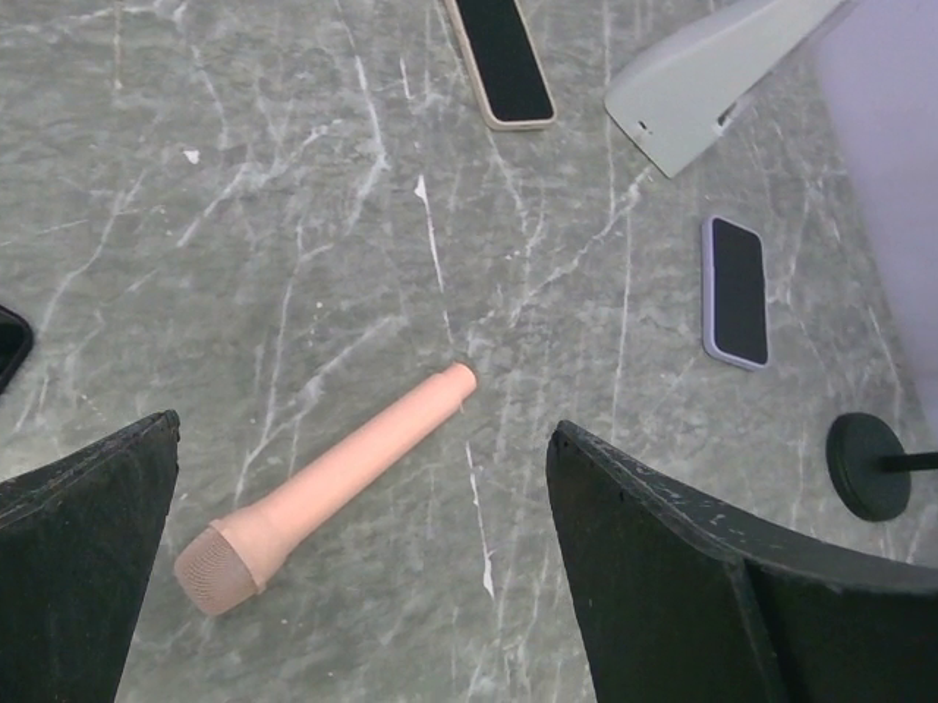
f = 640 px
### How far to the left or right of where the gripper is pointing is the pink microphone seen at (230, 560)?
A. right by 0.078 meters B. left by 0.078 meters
B.

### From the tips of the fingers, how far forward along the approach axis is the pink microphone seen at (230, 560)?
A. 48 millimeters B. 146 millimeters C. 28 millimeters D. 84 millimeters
A.

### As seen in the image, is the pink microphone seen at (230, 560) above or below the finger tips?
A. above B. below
B.

